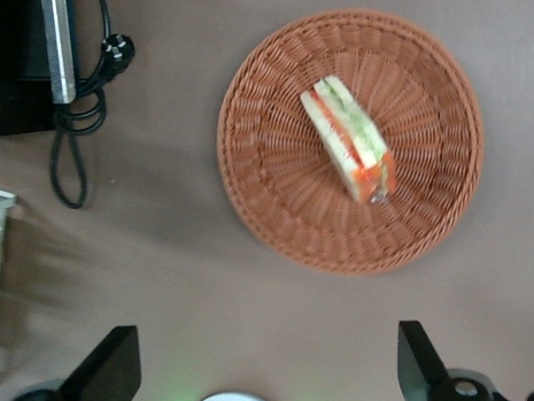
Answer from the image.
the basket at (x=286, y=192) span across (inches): 11.5
